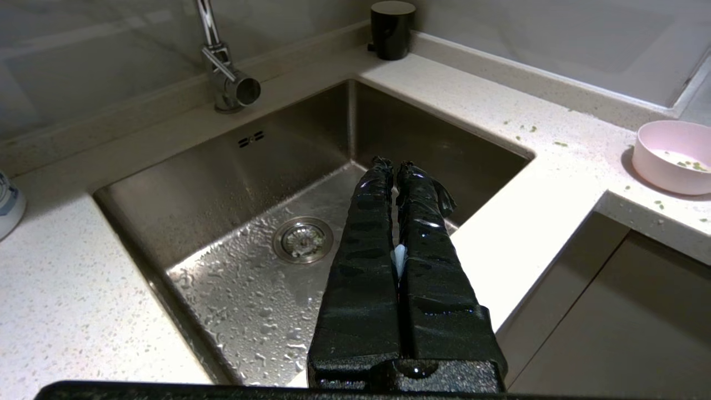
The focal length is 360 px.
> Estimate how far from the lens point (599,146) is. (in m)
0.541 m
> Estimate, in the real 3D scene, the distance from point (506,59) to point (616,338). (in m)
0.511 m
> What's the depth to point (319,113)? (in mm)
704 mm
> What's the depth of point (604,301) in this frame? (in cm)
57.5 cm
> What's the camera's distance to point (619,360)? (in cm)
61.3 cm
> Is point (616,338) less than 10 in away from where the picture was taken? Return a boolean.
false
